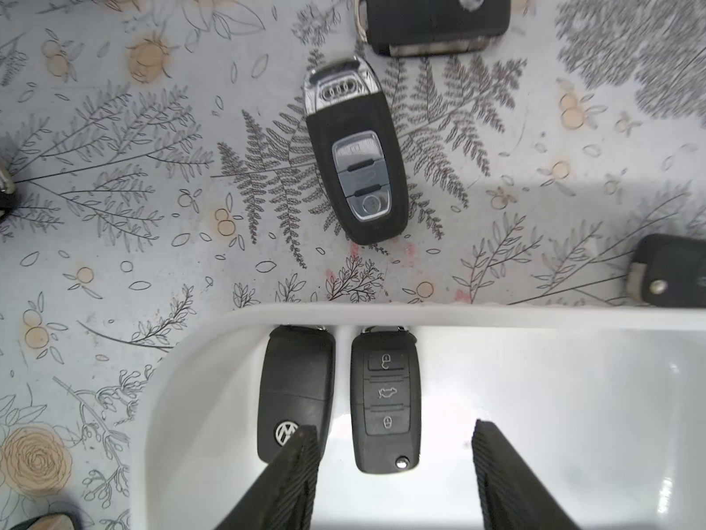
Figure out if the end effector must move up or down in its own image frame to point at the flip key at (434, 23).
up
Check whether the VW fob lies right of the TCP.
no
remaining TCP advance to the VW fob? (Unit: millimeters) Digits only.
38
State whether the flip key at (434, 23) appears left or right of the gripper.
right
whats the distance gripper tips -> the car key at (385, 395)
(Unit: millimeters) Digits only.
44
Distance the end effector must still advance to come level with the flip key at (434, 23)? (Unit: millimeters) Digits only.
100
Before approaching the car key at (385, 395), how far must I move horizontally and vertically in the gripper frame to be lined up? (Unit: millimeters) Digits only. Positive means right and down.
[-3, 24]
